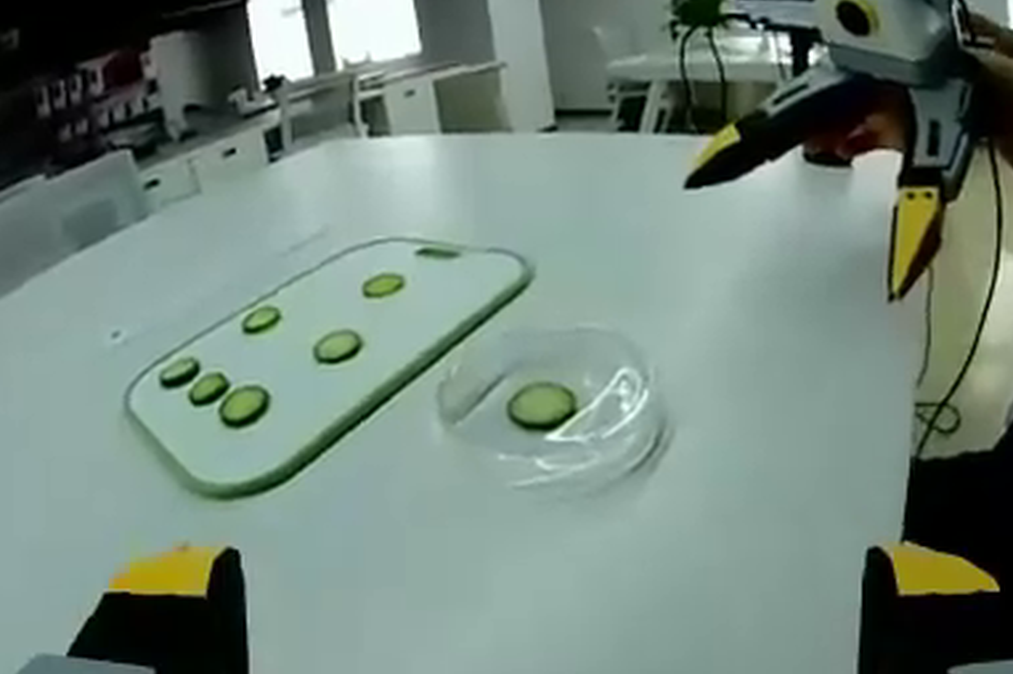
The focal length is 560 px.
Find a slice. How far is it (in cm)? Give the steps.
Position in the image: (542, 404)
Endpoints: (510, 405), (576, 405)
Size in pixels = 576 - 510 = 66 px
Physical size: about 3.2 cm
Depth = focal length * physical size / size in pixels = 560 * 3.2 / 66 = 27.2 cm
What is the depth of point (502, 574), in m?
0.19
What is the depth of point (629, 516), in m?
0.21
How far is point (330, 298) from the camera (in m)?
0.41
